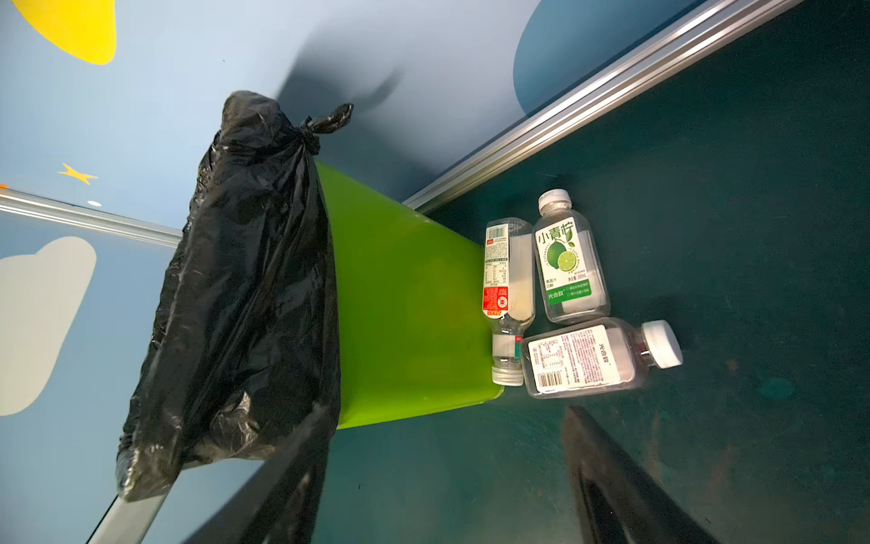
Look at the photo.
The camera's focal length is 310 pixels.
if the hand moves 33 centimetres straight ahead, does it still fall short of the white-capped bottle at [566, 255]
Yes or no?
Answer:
no
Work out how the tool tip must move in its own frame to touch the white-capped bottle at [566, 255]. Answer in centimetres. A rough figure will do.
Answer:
It's 16 centimetres right, 8 centimetres down and 26 centimetres forward.
